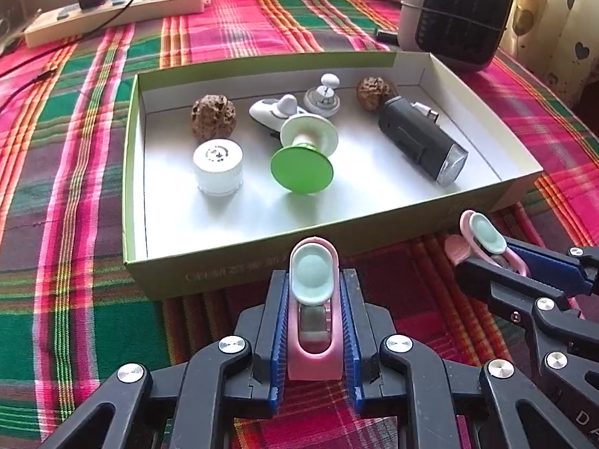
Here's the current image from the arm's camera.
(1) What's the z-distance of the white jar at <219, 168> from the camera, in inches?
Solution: 7 inches
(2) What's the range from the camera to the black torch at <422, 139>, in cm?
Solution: 20 centimetres
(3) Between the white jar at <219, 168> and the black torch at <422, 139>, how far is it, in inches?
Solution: 5 inches
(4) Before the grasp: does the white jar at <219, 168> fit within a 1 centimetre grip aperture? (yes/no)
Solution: no
